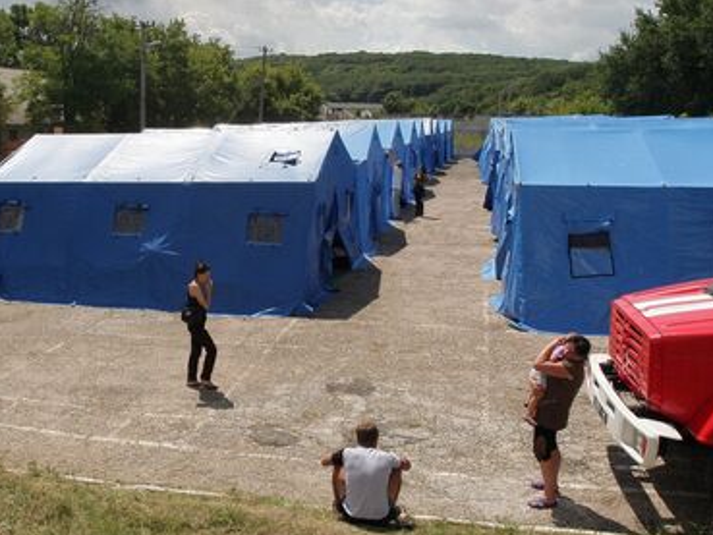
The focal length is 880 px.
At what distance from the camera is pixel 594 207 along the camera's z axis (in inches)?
580

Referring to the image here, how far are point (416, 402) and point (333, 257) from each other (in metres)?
8.39

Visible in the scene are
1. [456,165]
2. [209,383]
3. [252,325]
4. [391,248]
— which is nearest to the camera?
[209,383]

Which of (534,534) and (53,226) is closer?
(534,534)

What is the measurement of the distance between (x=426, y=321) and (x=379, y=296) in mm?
2260

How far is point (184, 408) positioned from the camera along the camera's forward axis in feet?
34.8

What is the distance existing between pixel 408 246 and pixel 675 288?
49.5ft

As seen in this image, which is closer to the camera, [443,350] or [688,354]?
[688,354]

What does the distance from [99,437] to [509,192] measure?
1069 centimetres

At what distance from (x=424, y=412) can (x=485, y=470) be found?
1.86m

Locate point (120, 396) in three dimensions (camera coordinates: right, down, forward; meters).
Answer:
(-2.98, 1.64, 11.02)

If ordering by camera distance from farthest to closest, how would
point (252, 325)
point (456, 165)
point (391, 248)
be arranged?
point (456, 165)
point (391, 248)
point (252, 325)

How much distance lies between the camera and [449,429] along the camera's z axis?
9972mm

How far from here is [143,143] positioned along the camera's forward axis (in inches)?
724

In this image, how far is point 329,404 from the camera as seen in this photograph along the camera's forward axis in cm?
1081

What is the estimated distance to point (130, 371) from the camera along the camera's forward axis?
39.9 ft

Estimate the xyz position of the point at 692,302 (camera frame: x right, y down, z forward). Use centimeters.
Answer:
(300, 31, 786)

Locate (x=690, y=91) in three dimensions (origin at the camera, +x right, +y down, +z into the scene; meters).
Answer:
(19.67, -10.36, 51.77)

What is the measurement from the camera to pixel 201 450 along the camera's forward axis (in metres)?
9.23

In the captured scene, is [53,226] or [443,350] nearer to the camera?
[443,350]

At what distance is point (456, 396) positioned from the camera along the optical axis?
1113 cm

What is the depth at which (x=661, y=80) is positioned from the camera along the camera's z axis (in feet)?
174

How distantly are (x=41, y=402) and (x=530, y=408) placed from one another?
20.6 feet
